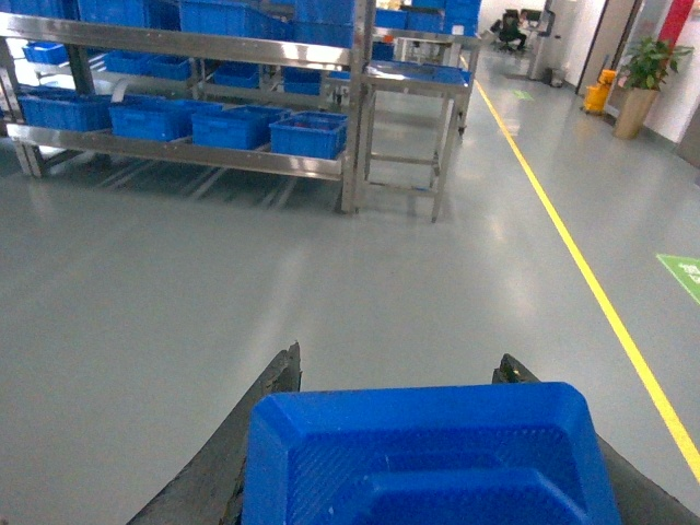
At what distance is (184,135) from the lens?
248.1cm

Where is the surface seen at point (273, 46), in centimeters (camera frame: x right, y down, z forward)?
(-39.8, -104.9, 203.9)

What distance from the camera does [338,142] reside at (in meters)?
2.423

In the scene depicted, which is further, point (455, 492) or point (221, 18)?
point (221, 18)

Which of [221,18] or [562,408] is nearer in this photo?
[562,408]

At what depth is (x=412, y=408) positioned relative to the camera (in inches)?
2.53

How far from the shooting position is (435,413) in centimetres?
6.3

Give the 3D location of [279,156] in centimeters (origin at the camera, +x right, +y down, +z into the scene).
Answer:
(-42.3, -61.0, 232.3)

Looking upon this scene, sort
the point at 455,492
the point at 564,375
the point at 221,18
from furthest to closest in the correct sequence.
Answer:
the point at 221,18
the point at 564,375
the point at 455,492

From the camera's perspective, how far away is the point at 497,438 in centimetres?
6.1

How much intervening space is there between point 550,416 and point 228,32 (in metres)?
2.421

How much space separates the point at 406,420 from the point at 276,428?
1.9cm

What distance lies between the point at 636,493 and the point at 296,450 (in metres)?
0.049

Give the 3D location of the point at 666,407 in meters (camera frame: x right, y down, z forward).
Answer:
(1.063, 0.468, 1.530)

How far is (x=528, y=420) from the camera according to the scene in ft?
0.203

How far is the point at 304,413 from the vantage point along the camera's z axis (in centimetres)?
6.4

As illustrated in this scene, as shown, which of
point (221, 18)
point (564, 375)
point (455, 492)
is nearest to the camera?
point (455, 492)

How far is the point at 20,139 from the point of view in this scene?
2.448 m

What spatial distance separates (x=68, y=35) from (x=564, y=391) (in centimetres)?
273.8

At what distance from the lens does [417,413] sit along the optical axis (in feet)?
0.209

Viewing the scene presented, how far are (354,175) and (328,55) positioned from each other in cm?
65.5

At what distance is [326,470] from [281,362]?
3.6 centimetres

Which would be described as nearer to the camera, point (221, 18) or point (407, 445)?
point (407, 445)
